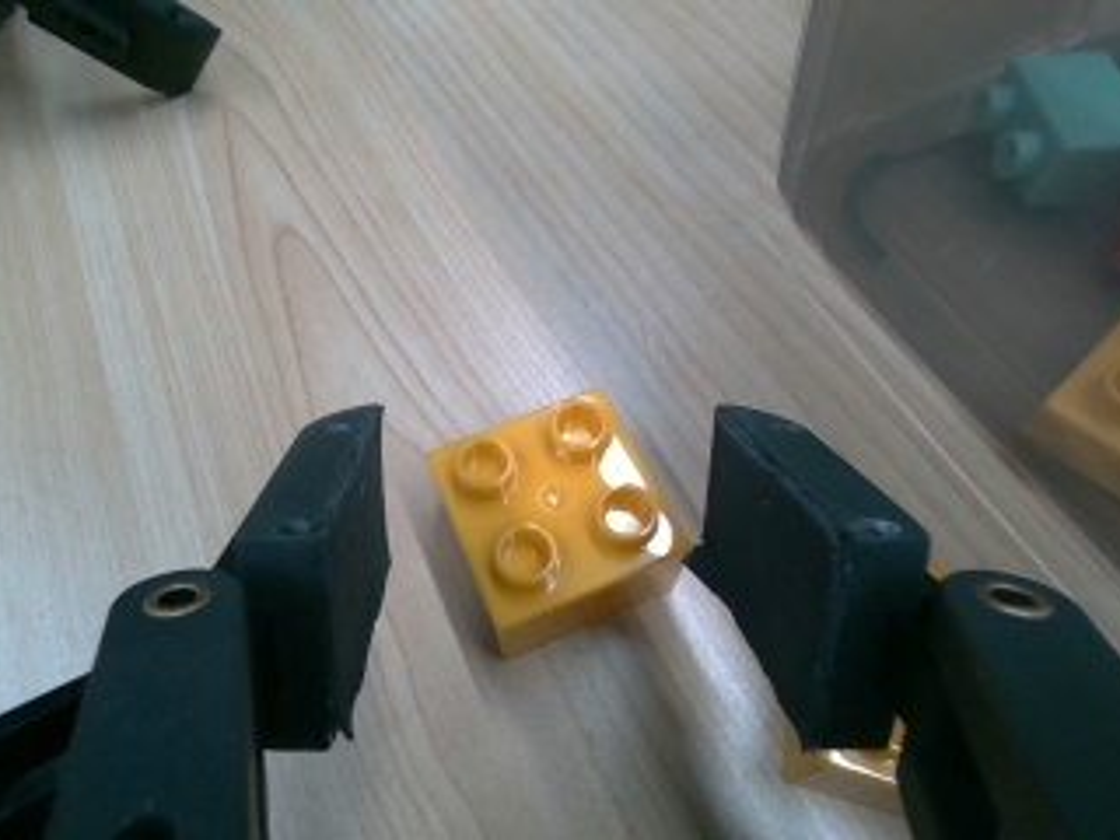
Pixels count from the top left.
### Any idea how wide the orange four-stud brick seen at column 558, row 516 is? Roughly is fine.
The orange four-stud brick seen at column 558, row 516 is approximately 3cm in width.

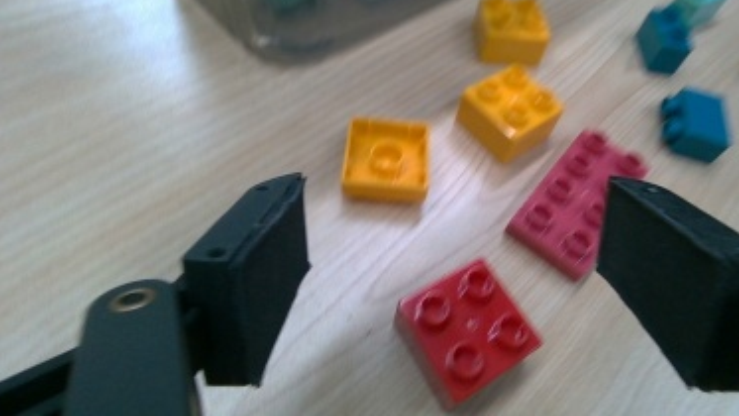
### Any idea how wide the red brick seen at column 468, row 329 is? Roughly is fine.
The red brick seen at column 468, row 329 is approximately 3cm in width.

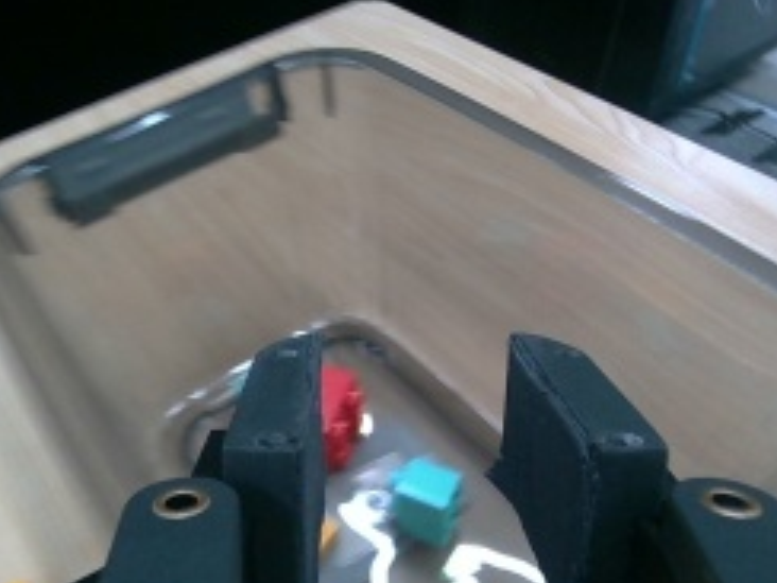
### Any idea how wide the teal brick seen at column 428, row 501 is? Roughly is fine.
The teal brick seen at column 428, row 501 is approximately 2cm in width.

